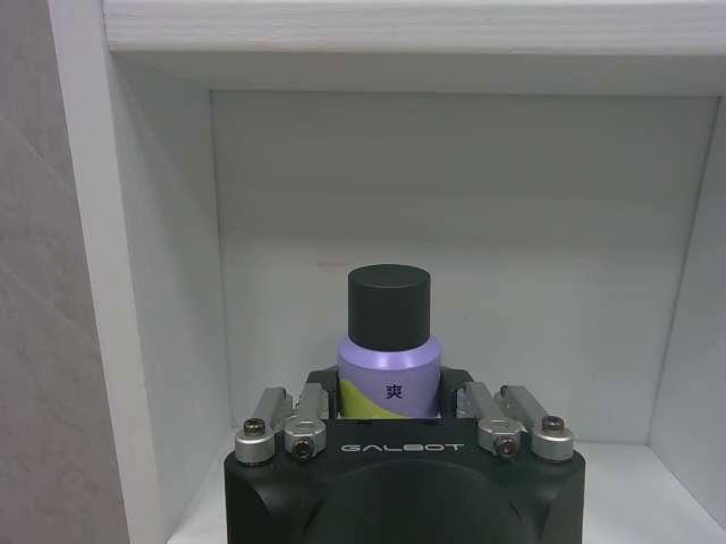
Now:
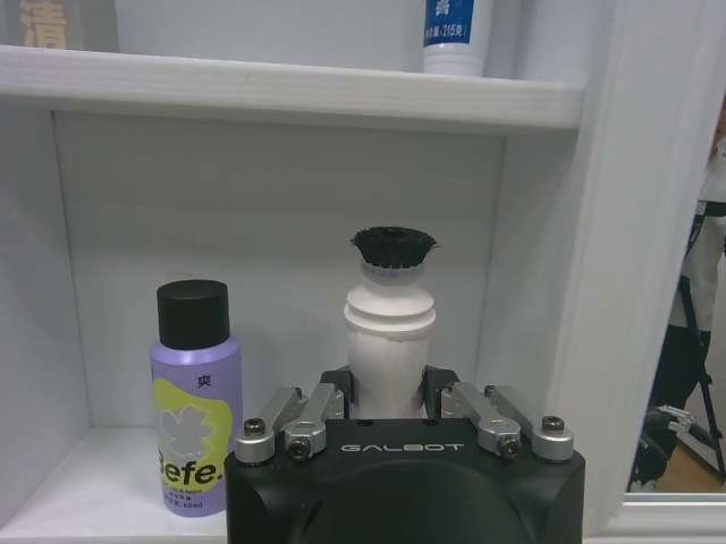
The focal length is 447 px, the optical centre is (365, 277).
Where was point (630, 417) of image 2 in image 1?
out of view
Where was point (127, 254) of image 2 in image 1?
[278, 245]
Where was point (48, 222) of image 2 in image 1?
[206, 209]
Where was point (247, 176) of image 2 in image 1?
[413, 156]
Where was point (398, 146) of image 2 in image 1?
[587, 119]
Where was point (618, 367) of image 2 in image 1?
out of view
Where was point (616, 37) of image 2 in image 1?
out of view
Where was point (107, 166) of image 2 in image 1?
[263, 148]
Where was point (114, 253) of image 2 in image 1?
[264, 243]
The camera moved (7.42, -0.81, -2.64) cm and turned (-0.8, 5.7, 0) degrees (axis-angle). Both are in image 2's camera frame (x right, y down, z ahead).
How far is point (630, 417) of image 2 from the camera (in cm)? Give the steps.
Same point in image 1: out of view, so can't triangulate
Estimated depth ~ 19.6 cm
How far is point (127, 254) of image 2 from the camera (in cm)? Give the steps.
Same point in image 1: (278, 245)
Lens distortion: small
Without the rotation = (278, 245) rotated by (0.8, -5.7, 0) degrees = (231, 238)
Parallax in x = 231 - 127 = 104 px
Pixels from centre = 231 - 365 = -134 px
Depth = (focal length * move right - pixels from centre * move ahead) / parallax = (447 * 7.42 - (-134) * (-2.64)) / 104 = (3316.74 - 353.76) / 104 = 2962.98 / 104 = 28.5 cm
